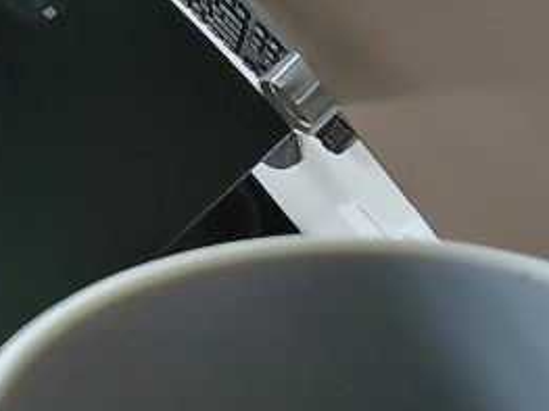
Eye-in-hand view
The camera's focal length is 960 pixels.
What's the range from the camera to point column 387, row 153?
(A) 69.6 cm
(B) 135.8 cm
(A)
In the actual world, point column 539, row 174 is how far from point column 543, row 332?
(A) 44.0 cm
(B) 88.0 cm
(A)
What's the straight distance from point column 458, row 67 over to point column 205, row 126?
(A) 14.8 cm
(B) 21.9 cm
(B)
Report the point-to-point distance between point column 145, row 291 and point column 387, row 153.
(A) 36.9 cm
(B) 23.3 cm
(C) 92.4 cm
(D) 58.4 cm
(D)
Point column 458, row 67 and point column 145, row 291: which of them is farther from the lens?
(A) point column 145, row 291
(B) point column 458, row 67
(B)
